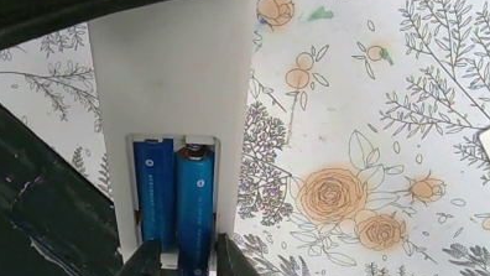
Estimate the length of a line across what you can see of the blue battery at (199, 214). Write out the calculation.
Actual size ≈ 1.0 cm
Edges: (177, 214), (213, 214)
Size in pixels = 213 - 177 = 36 px
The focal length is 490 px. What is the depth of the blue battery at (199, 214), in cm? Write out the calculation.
Depth = focal length × actual size / size in pixels = 490 × 1.0 / 36 = 13.6 cm
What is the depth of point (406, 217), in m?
0.300
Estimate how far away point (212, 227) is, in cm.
14.2
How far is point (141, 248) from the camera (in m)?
0.134
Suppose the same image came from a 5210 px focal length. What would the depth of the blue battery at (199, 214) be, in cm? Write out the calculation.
Depth = focal length × actual size / size in pixels = 5210 × 1.0 / 36 = 144.7 cm
